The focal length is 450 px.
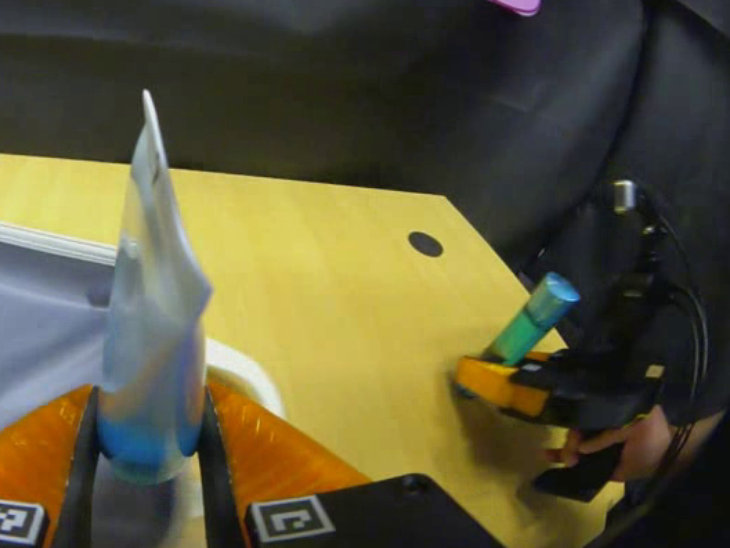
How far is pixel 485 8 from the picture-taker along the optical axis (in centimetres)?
50.8

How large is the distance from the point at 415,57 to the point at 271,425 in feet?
1.782

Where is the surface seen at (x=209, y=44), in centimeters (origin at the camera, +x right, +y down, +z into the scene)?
(-14.7, -27.8, 38.9)

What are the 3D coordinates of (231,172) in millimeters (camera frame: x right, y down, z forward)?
(-170, -150, 533)

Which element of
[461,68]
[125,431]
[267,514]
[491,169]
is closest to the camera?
[267,514]

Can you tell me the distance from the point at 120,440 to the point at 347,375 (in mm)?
272

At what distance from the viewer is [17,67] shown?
302mm

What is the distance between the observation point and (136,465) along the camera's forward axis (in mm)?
111

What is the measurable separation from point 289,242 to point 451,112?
342 millimetres

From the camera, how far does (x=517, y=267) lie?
966mm

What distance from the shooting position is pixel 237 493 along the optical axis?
0.087m

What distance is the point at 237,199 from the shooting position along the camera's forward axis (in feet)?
1.620

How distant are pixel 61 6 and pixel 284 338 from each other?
43.4 cm

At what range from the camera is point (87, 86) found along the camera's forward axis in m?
0.361

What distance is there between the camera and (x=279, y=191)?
21.38 inches

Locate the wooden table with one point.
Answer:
(339,291)

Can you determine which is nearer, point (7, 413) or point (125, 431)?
point (125, 431)

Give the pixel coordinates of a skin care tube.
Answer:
(148, 306)

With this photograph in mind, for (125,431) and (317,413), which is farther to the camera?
(317,413)
